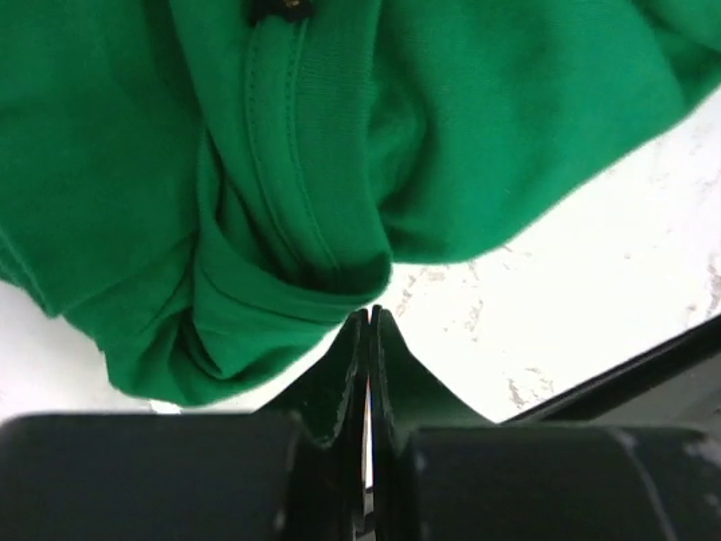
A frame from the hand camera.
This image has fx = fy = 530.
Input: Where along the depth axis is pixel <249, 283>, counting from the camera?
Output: 14.9 centimetres
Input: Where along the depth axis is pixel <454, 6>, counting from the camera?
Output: 14.2 centimetres
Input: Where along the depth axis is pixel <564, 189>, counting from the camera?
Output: 19.7 centimetres
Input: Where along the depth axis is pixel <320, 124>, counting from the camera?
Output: 13.7 centimetres
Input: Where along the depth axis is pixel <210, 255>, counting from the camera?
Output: 14.8 centimetres
